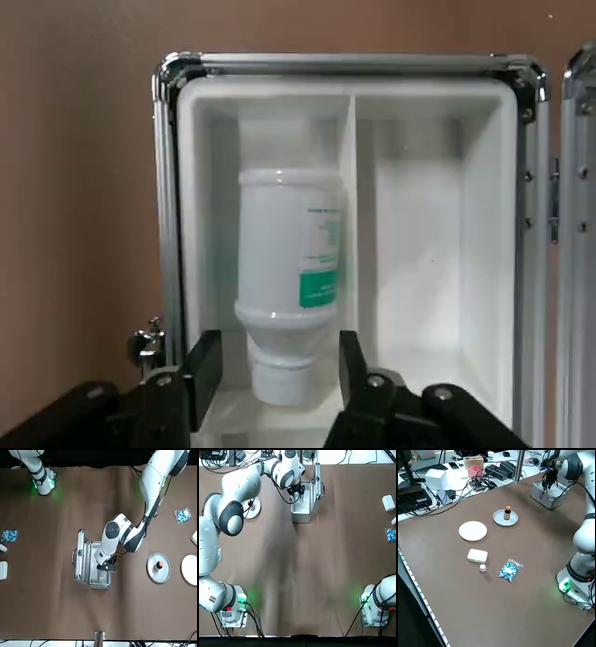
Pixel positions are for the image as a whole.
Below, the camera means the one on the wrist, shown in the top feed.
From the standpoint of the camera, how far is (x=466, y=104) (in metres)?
0.160

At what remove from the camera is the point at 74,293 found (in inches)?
10.01

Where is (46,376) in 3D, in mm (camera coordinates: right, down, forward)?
(-182, 106, 257)

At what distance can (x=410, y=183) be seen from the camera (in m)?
0.186

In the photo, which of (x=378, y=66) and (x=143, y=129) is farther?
(x=143, y=129)

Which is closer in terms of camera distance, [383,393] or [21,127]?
[383,393]

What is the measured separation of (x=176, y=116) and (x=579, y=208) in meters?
0.164

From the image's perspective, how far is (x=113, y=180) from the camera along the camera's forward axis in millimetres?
251

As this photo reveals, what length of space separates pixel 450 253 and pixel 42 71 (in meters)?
0.286

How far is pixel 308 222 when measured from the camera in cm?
14.1

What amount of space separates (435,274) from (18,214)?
0.276 m

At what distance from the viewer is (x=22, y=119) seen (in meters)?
0.245

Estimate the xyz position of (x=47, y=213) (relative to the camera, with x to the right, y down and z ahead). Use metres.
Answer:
(-0.176, -0.011, 0.250)

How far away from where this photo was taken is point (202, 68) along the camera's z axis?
13.8 cm

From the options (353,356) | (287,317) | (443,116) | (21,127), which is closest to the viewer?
(353,356)

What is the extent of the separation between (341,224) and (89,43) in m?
0.223

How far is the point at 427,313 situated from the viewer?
0.191 metres

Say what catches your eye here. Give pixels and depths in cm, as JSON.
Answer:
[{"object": "whitish hydrogen peroxide bottle", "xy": [288, 252], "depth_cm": 14.1}]
